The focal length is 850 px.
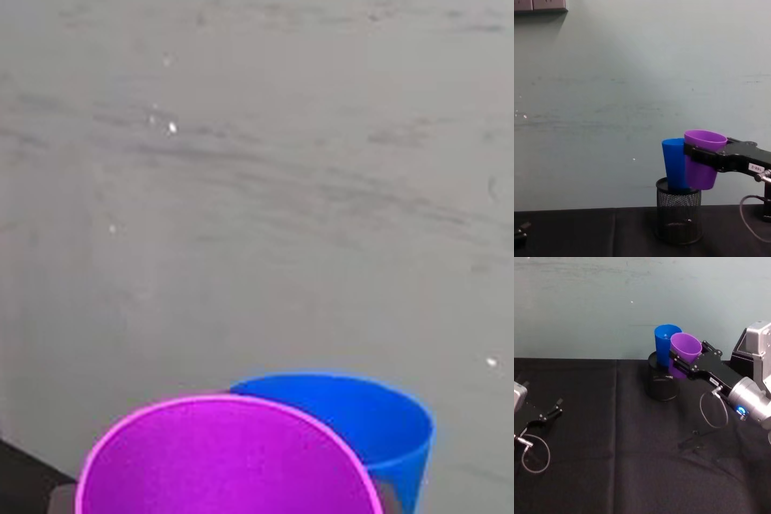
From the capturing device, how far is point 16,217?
3.201 ft

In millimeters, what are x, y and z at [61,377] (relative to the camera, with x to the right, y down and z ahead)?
(-232, 142, 985)

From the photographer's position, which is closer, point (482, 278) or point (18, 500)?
point (18, 500)

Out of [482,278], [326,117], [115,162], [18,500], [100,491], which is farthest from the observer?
[115,162]

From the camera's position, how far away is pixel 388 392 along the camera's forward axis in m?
0.266

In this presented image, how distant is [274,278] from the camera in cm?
75.4

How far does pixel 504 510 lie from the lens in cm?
66.6

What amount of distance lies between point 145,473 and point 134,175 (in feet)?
2.271

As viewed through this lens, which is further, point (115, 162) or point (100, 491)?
point (115, 162)

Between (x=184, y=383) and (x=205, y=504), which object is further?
(x=184, y=383)

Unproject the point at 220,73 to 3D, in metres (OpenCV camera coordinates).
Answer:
(-0.033, -0.160, 0.742)

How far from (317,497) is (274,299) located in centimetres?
59.8

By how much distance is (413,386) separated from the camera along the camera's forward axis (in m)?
0.689

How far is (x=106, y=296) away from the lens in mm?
902

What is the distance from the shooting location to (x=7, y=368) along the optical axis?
3.448 feet

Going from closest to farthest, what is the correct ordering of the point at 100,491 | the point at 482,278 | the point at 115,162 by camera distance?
1. the point at 100,491
2. the point at 482,278
3. the point at 115,162

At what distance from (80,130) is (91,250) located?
0.426 ft

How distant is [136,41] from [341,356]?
0.349 meters

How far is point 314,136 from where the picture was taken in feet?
2.281

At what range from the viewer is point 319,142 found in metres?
0.695

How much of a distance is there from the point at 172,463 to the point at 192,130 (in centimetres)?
63.1

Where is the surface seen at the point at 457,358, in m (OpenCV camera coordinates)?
(0.149, 0.076, 0.661)

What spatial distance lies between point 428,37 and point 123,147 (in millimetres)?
340
